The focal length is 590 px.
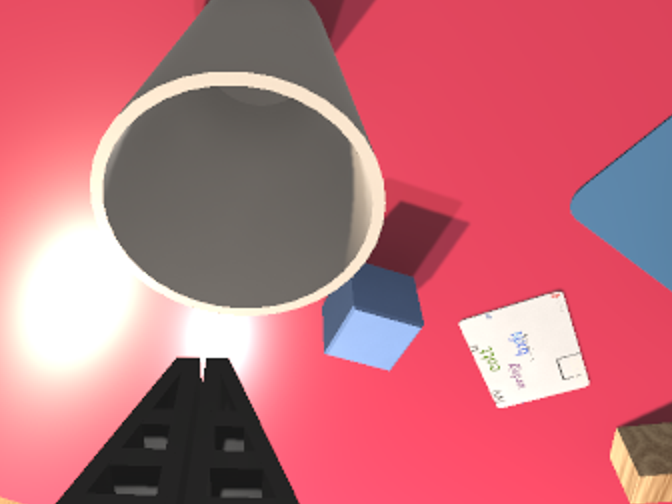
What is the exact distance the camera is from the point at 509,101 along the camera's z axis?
0.25 m

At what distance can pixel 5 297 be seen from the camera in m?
0.30

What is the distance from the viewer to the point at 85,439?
15.32 inches

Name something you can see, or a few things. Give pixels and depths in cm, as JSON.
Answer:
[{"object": "block", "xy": [373, 317], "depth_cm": 27.3}, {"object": "cube", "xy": [655, 463], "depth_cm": 37.5}, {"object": "cup", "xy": [243, 163], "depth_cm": 21.0}, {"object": "card", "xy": [527, 349], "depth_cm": 34.4}]

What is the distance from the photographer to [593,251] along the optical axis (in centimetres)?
30.1

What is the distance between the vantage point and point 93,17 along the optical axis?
0.22m

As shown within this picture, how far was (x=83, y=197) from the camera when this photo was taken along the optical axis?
0.27 m

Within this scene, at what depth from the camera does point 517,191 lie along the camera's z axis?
0.907 feet

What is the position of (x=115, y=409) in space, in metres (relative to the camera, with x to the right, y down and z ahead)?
(-0.143, 0.102, 0.369)

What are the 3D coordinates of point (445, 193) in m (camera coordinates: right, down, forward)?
(0.048, -0.026, 0.275)

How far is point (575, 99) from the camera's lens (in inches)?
9.82
